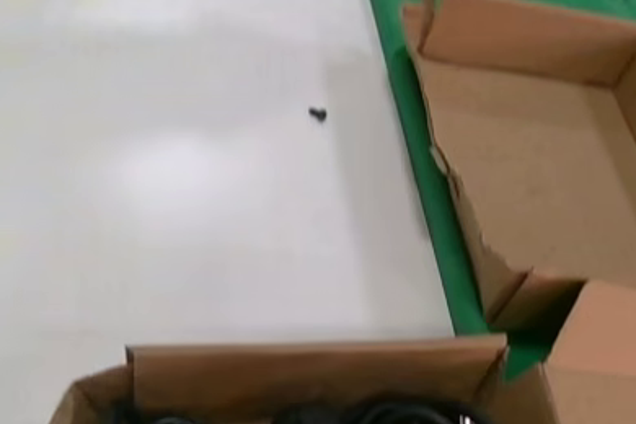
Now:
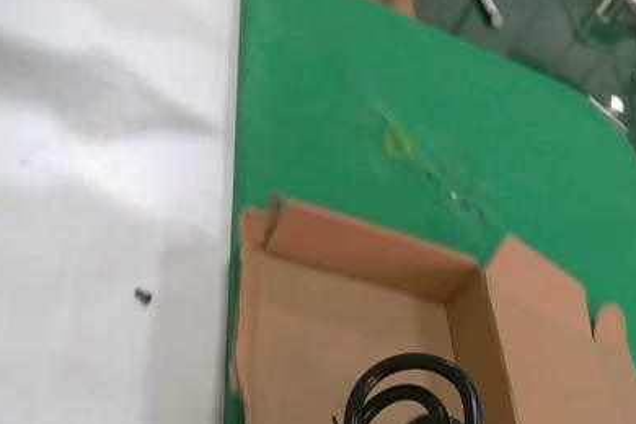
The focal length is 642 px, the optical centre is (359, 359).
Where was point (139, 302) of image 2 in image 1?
[315, 119]
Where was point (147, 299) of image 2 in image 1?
[322, 116]
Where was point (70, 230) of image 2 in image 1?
[232, 62]
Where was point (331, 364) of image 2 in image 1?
[515, 155]
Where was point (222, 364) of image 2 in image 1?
[409, 167]
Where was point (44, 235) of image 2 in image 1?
[211, 70]
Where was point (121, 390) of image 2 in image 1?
[322, 200]
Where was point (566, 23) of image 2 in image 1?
out of view
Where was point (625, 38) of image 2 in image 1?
out of view
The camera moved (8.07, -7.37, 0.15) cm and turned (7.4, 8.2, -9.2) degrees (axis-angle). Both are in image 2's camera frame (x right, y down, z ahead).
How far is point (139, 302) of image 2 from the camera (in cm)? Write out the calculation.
Same point in image 1: (315, 119)
Lens distortion: small
Without the rotation = (315, 119) rotated by (-7.4, -8.2, 9.2) degrees = (257, 195)
Shift in x = 257 − 139 = 118 px
Pixels from centre = 257 − 359 = -102 px
Depth = (focal length × move right − pixels from centre × move ahead) ÷ shift = (642 × 8.07 − (-102) × 0.15) ÷ 118 = (5180.94 − (-15.3)) ÷ 118 = 5196.24 ÷ 118 = 44.0 cm
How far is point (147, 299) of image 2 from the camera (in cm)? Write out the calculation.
Same point in image 1: (322, 116)
Lens distortion: small
Without the rotation = (322, 116) rotated by (-7.4, -8.2, 9.2) degrees = (264, 194)
Shift in x = 264 − 147 = 117 px
Pixels from centre = 264 − 359 = -95 px
Depth = (focal length × move right − pixels from centre × move ahead) ÷ shift = (642 × 8.07 − (-95) × 0.15) ÷ 117 = (5180.94 − (-14.25)) ÷ 117 = 5195.19 ÷ 117 = 44.4 cm
